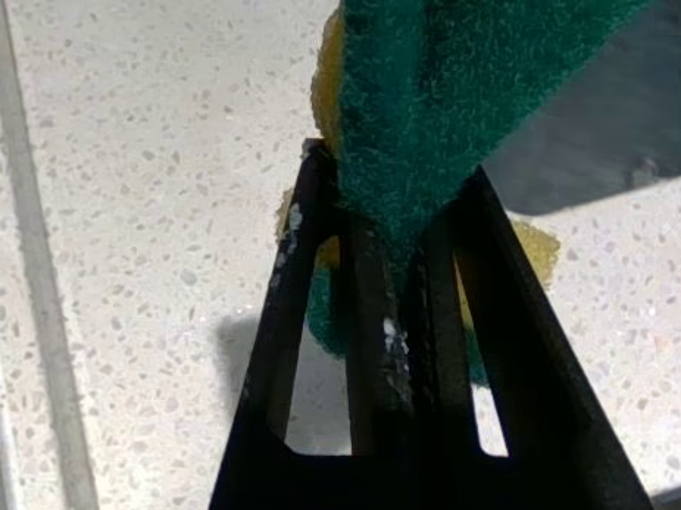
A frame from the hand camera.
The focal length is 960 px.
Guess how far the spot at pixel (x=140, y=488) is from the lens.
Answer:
30.1 centimeters
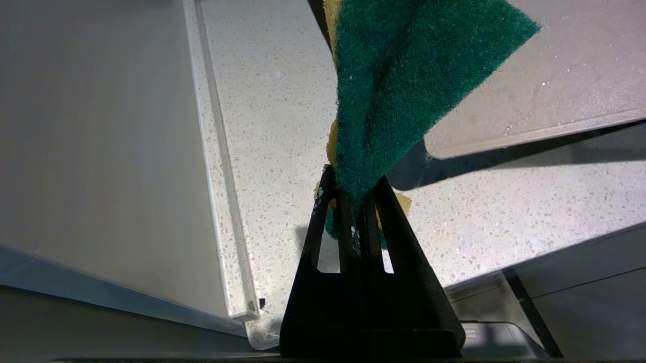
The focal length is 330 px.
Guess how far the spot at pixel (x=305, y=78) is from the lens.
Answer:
41.8 centimeters
